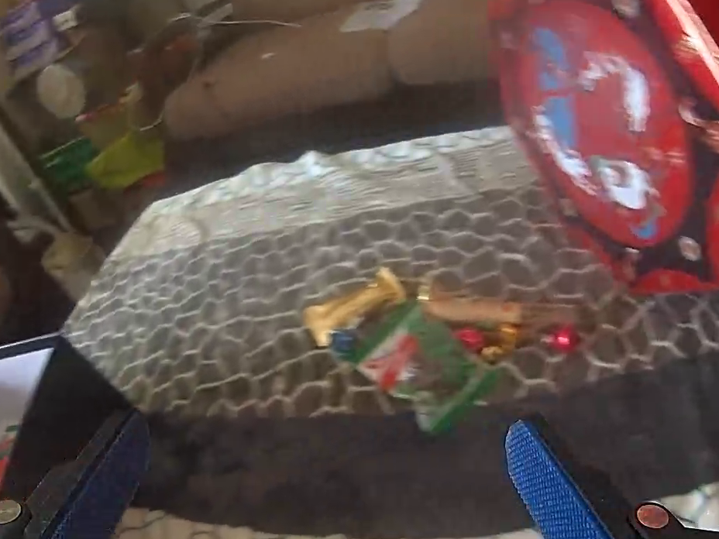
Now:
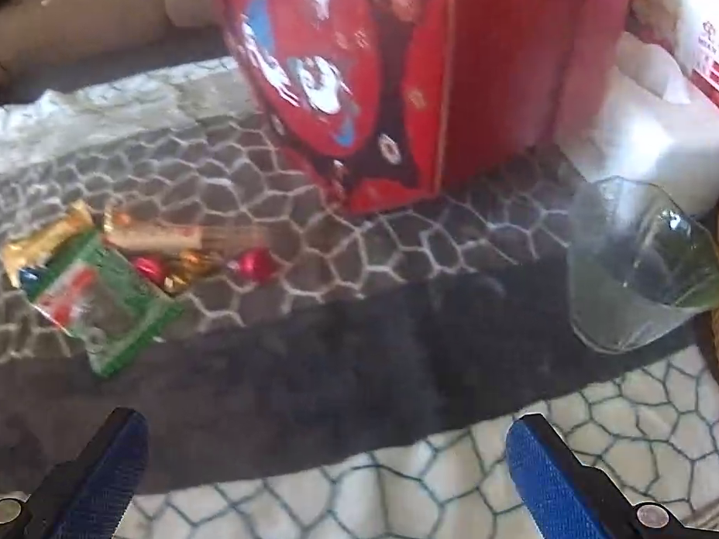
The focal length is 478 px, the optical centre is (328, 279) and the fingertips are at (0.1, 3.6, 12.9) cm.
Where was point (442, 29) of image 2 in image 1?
out of view
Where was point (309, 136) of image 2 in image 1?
[605, 224]
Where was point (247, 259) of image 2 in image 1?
[559, 333]
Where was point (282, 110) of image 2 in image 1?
[576, 196]
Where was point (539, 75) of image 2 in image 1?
out of view
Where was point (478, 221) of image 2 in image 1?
out of view
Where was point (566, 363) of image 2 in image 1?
out of view
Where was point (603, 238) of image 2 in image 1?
out of view
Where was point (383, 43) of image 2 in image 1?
[697, 165]
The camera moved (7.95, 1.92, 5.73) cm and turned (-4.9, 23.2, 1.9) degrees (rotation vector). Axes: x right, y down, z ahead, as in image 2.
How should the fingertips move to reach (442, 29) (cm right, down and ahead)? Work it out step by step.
Match in image 1: out of view, so can't triangulate
Depth by eye ≈ 16.1 cm
Right of the camera ≈ 4.4 cm
Down from the camera ≈ -9.6 cm
From the fingertips = (right, down, depth) - fingertips = (4.4, -9.6, 16.1) - (0.1, 3.6, 12.9) = (4.3, -13.2, 3.2) cm
If I closed now, would that point be between the fingertips? no
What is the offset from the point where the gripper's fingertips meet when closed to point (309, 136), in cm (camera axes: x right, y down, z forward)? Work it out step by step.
Match in image 1: (605, 224)
Lens distortion: too large to triangulate
Depth by eye ≈ 31.6 cm
Right of the camera ≈ -1.3 cm
Down from the camera ≈ -9.8 cm
From the fingertips = (right, down, depth) - fingertips = (-1.3, -9.8, 31.6) - (0.1, 3.6, 12.9) = (-1.4, -13.4, 18.7) cm
If I closed now, would that point be between the fingertips? no
